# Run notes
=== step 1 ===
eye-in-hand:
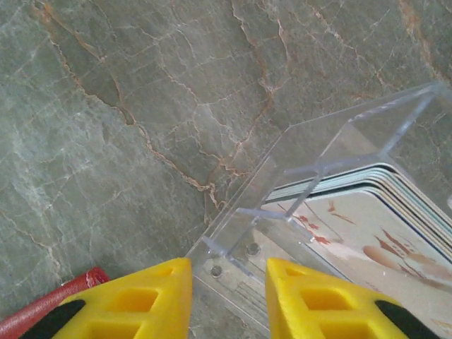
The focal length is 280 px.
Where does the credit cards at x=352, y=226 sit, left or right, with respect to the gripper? right
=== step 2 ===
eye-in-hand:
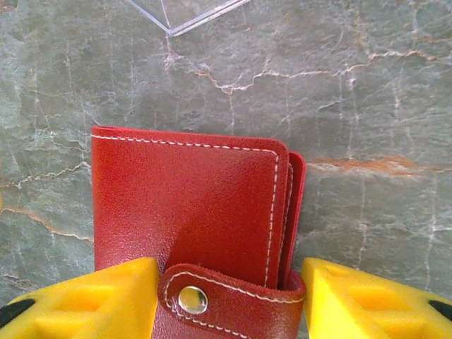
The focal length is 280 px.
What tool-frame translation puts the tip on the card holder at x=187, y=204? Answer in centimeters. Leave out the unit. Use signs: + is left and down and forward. [+1.3, -2.3, +0.5]
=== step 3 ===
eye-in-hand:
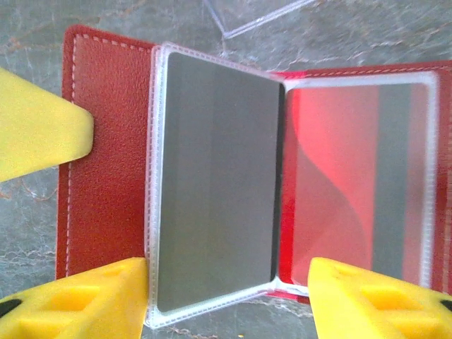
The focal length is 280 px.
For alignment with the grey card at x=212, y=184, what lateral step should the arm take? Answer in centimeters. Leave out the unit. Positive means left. +0.6
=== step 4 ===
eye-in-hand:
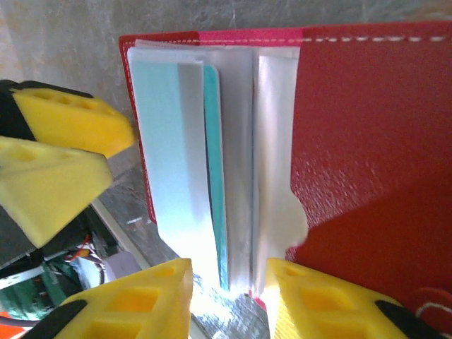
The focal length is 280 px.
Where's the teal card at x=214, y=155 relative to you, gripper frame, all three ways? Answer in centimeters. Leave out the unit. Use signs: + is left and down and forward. [+0.5, -3.8, +1.1]
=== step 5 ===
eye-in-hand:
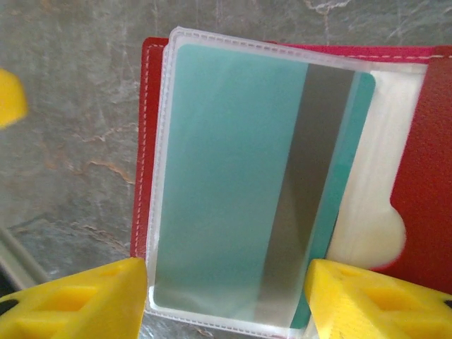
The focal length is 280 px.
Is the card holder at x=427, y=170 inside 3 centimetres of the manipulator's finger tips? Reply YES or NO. NO
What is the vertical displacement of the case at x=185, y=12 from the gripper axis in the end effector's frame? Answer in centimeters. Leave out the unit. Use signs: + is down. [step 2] -7.9
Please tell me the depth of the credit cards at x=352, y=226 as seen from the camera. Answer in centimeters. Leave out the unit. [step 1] 7.5
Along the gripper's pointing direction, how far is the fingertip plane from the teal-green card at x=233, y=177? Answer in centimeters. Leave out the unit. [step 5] 1.5
